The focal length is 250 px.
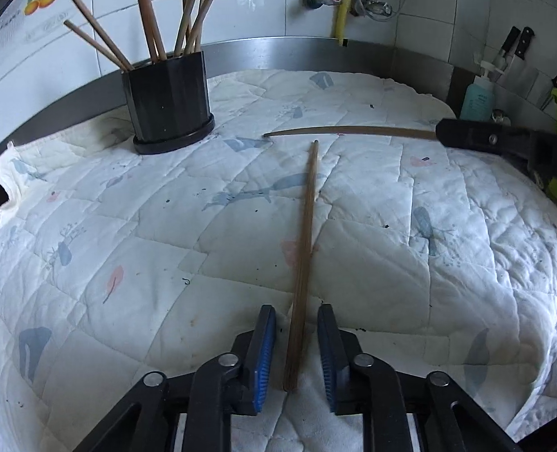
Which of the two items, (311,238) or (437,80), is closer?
(311,238)

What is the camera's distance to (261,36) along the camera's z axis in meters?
0.364

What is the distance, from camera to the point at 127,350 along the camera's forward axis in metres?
0.109

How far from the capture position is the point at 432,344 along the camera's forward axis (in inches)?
4.15

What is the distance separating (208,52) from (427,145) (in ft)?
1.164

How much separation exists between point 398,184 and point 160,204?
20.8 centimetres

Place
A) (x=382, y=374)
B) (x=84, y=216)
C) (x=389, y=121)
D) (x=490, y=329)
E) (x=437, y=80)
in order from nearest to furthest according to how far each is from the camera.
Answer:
(x=382, y=374) < (x=490, y=329) < (x=84, y=216) < (x=389, y=121) < (x=437, y=80)

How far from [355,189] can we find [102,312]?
0.209 m

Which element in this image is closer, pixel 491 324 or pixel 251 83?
pixel 491 324

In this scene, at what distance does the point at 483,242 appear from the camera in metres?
0.153

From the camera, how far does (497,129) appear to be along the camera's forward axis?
0.087m

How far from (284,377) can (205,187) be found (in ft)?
0.537

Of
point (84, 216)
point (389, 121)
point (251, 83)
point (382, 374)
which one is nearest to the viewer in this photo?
point (382, 374)

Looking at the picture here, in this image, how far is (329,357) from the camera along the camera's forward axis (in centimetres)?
7.8

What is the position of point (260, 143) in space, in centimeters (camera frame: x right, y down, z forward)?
(-2.0, -9.2, 26.8)

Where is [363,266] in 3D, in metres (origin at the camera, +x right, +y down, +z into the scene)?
(0.052, 0.024, 0.145)

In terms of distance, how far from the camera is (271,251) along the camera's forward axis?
157 mm

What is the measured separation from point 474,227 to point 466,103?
0.419m

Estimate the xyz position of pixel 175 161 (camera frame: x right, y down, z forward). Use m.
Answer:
(-0.112, -0.070, 0.251)

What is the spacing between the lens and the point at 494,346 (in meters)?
0.095

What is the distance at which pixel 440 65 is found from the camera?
0.399 metres

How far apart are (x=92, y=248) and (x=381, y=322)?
8.49 inches
